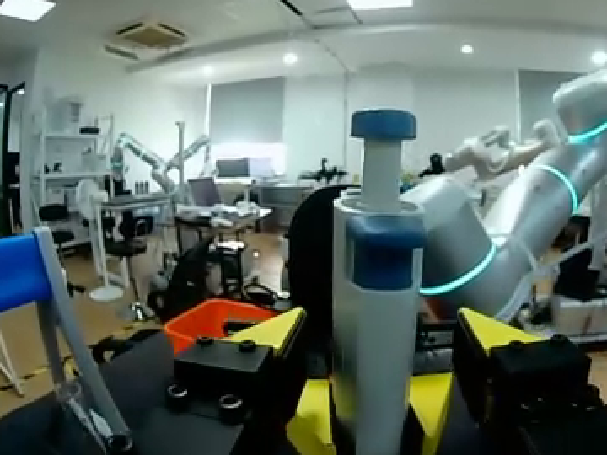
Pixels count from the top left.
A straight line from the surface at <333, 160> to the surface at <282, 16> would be two hundred sixty-one centimetres long.
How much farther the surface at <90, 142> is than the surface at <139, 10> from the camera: one hundred forty-five centimetres.
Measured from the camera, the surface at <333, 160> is five hundred fifty-one centimetres away.
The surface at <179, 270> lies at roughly one hundred six centimetres from the camera.
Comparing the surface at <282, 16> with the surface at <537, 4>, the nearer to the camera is the surface at <537, 4>.
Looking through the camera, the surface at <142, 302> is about two hundred sixty-eight centimetres away.
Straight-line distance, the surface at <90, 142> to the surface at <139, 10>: two hundred eighteen centimetres.
